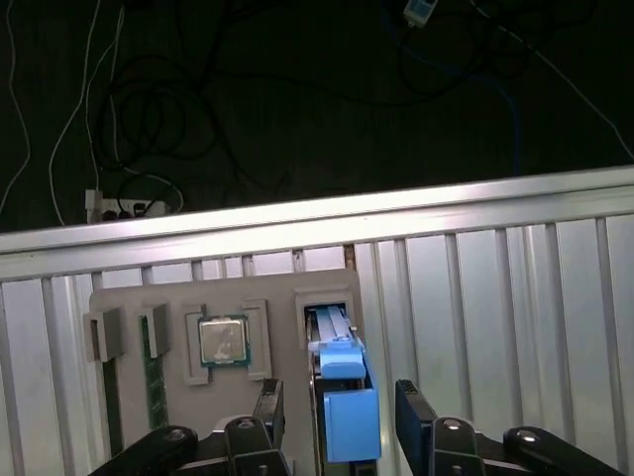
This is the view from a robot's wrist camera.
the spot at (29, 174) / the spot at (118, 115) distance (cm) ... 32.1
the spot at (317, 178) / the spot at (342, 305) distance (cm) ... 90.3
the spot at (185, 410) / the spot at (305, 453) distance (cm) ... 9.8
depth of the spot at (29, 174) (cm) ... 115.6
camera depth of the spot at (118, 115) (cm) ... 114.9
